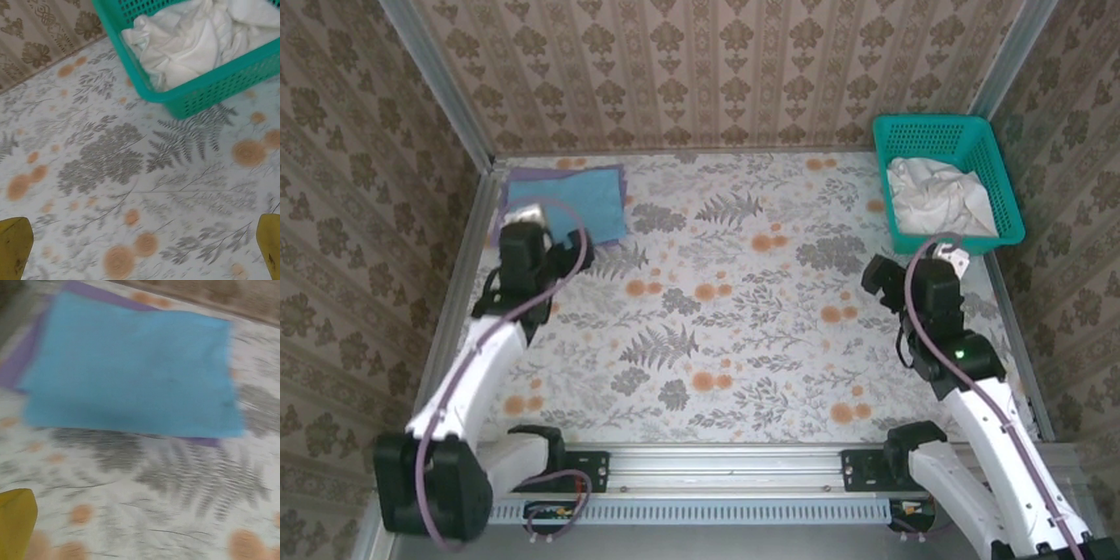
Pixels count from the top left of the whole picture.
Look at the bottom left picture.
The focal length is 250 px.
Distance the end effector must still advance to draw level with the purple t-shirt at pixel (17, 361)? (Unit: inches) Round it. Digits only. 9
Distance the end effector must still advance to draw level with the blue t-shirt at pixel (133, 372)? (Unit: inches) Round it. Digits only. 9
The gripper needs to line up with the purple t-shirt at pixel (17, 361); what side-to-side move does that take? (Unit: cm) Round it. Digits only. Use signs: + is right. -17
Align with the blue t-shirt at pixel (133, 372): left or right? left
